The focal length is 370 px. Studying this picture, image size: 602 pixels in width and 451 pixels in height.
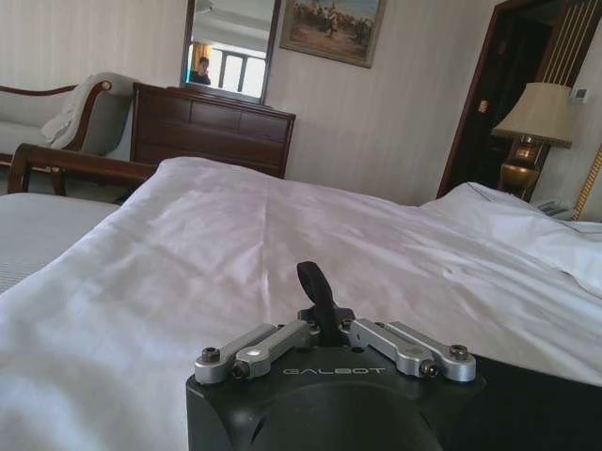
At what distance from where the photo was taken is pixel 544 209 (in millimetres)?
1976

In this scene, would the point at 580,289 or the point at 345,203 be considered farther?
the point at 345,203

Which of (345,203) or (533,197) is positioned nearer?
(345,203)

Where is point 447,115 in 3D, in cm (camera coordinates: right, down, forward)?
(132.9, -106.4, 340.8)

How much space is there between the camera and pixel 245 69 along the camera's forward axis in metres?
3.038

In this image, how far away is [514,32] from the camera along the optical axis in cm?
308.5

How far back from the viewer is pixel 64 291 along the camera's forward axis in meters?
0.404

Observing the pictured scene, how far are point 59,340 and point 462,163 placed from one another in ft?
11.722

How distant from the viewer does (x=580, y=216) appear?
2.042 m

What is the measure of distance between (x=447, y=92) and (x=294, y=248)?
10.620 ft

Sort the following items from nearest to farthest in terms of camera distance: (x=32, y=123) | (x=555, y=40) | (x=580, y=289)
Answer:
(x=580, y=289) < (x=555, y=40) < (x=32, y=123)

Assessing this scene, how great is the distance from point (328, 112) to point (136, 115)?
5.134ft

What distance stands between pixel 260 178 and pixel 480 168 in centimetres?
280.8

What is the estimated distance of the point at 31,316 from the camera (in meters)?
0.358

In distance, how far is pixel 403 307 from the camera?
1.779ft

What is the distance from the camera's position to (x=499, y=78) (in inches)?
126.28

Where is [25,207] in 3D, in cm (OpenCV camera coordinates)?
(-82.6, -6.9, 109.3)
